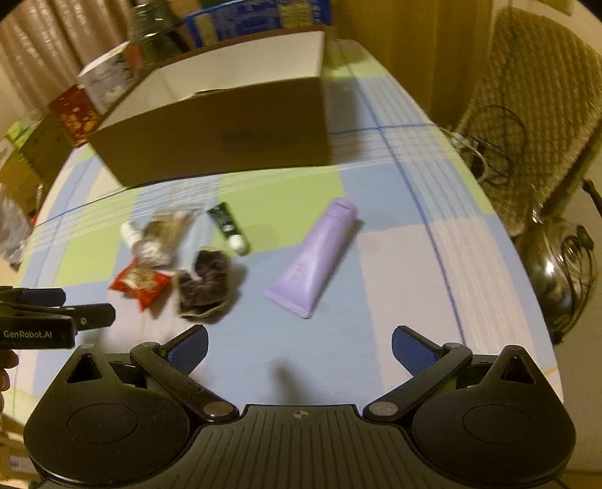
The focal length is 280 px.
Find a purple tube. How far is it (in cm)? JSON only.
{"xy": [297, 289], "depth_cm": 23.5}
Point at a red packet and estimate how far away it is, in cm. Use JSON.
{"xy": [139, 282], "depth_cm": 24.8}
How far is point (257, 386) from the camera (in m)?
0.207
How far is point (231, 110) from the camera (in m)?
0.260
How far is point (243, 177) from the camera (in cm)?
33.8
